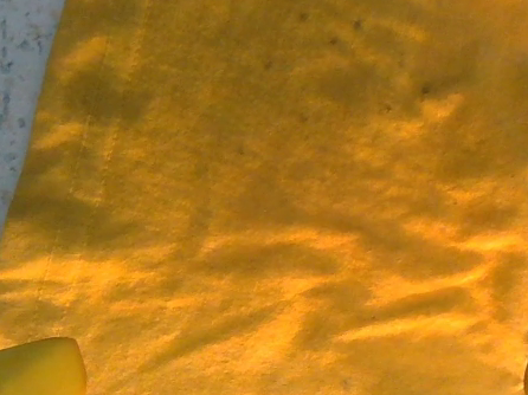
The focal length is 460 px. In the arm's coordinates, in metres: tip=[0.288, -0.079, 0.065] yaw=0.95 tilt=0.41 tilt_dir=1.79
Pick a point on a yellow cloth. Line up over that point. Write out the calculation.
Yellow cloth: pixel (308, 214)
Where the gripper would land: (256, 279)
Gap right in the image ≈ 0.017 m
Gap up in the image ≈ 0.019 m
Image right, in the arm's axes = (cos(yaw), sin(yaw)) = (cos(0.95), sin(0.95)) = (0.582, 0.813)
Image up, in the arm's axes = (-sin(yaw), cos(yaw)) = (-0.813, 0.582)
Move = gap right * image right + gap up * image up = 0.017 * (0.582, 0.813) + 0.019 * (-0.813, 0.582) = (-0.006, 0.025) m
Target = tip + move = (0.288, -0.079) + (-0.006, 0.025) = (0.282, -0.054) m
Length of the move = sqrt((-0.006)^2 + 0.025^2) = 0.026 m
Lined up before the move (within 0.02 m)? 0.026 >= 0.02, so no
